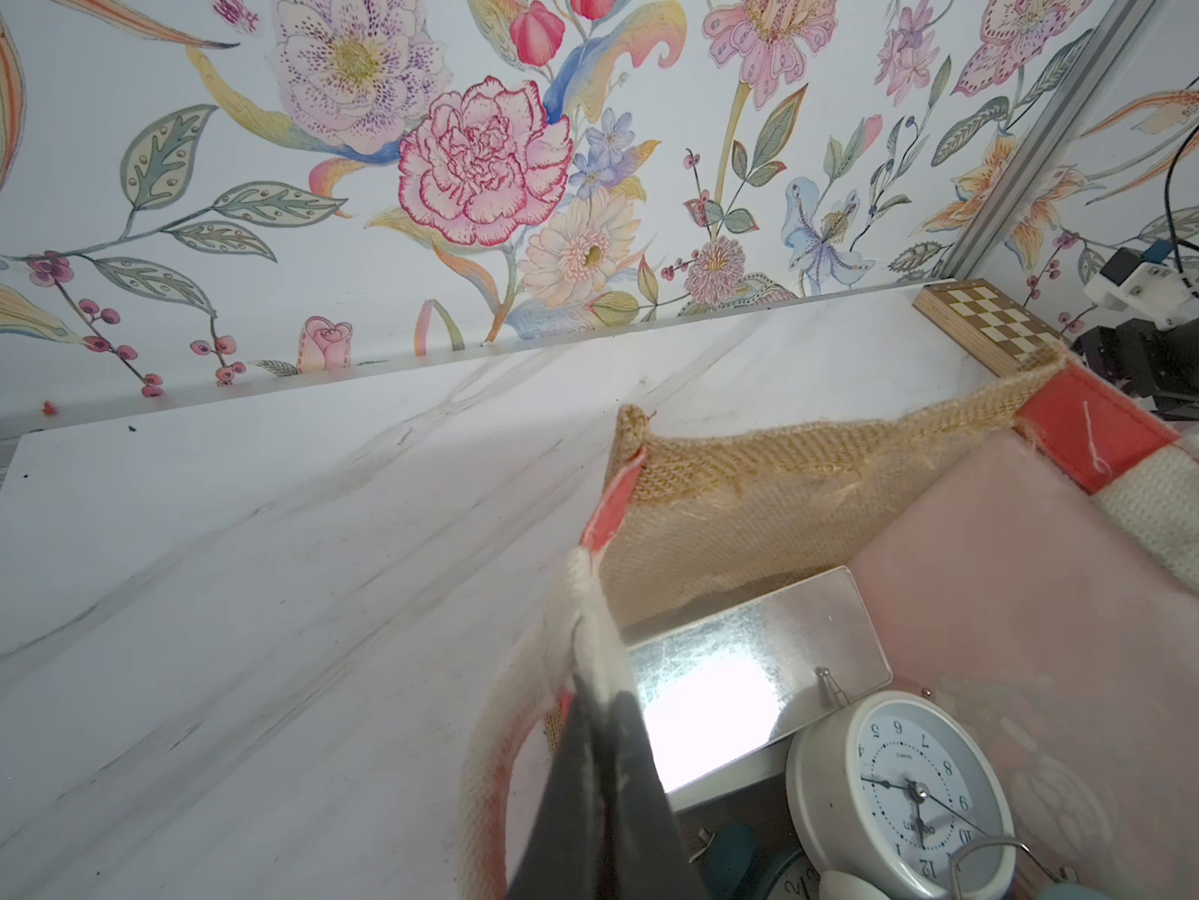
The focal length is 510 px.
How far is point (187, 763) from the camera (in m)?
0.270
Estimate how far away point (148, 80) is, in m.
0.324
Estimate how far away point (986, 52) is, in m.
0.587
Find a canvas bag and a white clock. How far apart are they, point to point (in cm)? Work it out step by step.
Canvas bag: pixel (1095, 586), depth: about 18.5 cm
White clock: pixel (895, 792), depth: about 21.1 cm
Difference in the image plane: about 10.6 cm
Depth difference = 21.1 - 18.5 = 2.6 cm
Distance = sqrt(difference in the image plane^2 + depth difference^2) = sqrt(10.6^2 + 2.6^2) = 10.9 cm
